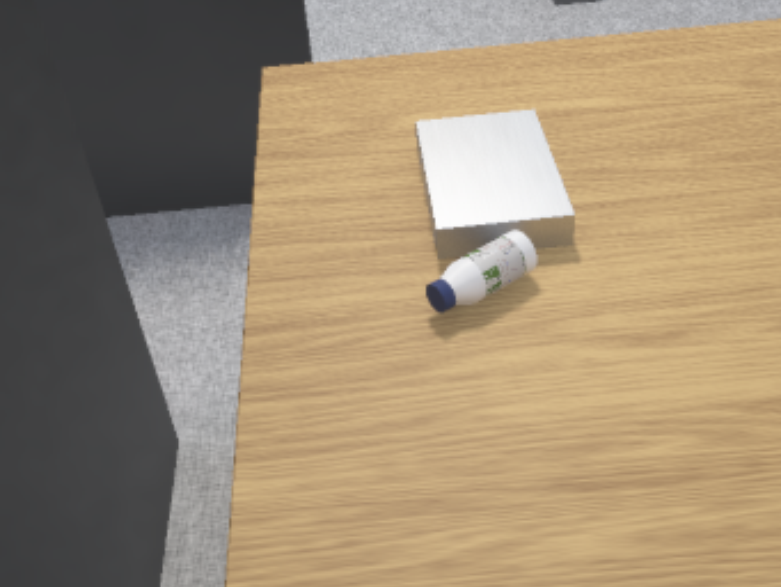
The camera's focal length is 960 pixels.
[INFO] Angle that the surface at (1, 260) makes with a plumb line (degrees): 0
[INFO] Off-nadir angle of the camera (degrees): 51
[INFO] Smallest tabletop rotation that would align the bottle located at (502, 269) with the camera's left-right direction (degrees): 37
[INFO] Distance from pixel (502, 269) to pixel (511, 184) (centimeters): 13.6
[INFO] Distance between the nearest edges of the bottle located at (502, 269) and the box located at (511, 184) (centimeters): 1.0
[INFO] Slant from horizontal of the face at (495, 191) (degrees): 0
